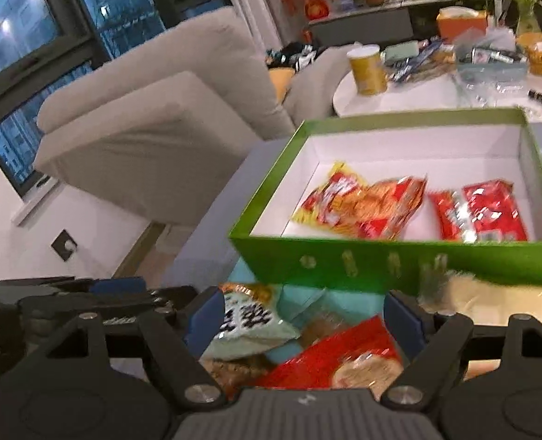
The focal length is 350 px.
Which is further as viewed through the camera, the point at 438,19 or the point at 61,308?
the point at 438,19

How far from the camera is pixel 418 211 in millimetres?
318

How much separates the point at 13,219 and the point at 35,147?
31.5 cm

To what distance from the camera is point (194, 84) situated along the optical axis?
47.9cm

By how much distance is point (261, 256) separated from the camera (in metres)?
0.31

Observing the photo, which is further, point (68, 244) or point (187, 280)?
point (68, 244)

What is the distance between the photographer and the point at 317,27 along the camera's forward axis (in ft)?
6.57

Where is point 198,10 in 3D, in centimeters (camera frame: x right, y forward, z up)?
(-46.2, 176.2, 124.4)

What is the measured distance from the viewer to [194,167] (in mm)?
623

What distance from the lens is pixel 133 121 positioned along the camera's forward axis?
0.49 m

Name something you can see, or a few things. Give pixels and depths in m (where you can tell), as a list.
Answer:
- window [17,19]
- green box [398,270]: 0.245 m
- snack packets [337,349]: 0.221 m

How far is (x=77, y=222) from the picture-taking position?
3.599 feet

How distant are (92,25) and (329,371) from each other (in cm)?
153.1

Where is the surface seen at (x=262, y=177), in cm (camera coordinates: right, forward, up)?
(-1.3, 49.7, 6.2)

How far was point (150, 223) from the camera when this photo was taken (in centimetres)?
143.1

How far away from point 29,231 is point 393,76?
1181mm

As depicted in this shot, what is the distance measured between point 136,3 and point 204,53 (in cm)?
137.0

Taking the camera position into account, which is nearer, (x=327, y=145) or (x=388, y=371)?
(x=388, y=371)
